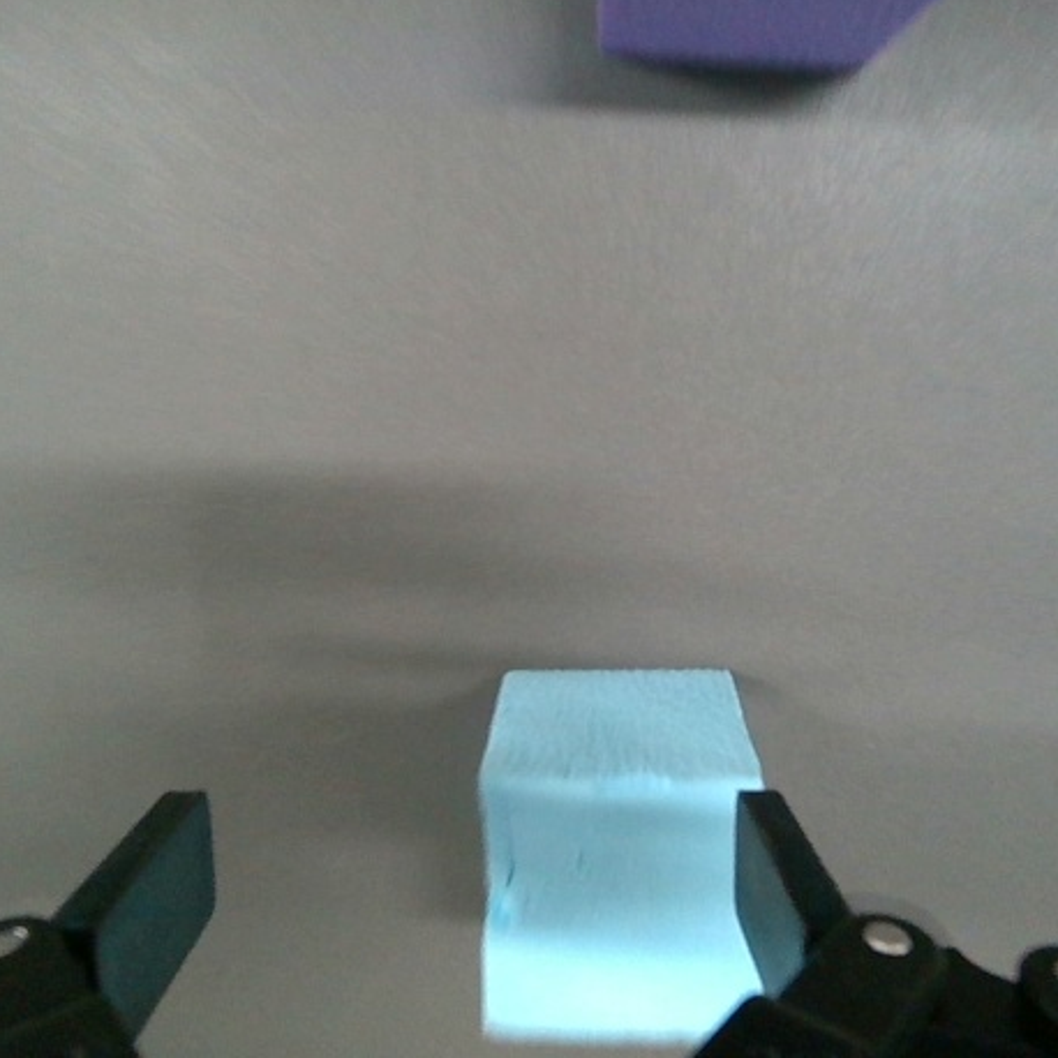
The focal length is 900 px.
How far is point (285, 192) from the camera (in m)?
0.22
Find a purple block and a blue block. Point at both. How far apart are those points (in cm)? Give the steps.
Purple block: pixel (775, 3), depth ≈ 17.4 cm
Blue block: pixel (611, 851), depth ≈ 17.8 cm
Difference across the image ≈ 17.0 cm
Depth difference = 17.8 − 17.4 = 0.4 cm
Straight-line distance = √(difference across the image² + depth difference²) = √(17.0² + 0.4²) = 17.0 cm
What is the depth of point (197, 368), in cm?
23.1
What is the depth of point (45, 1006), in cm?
9.1
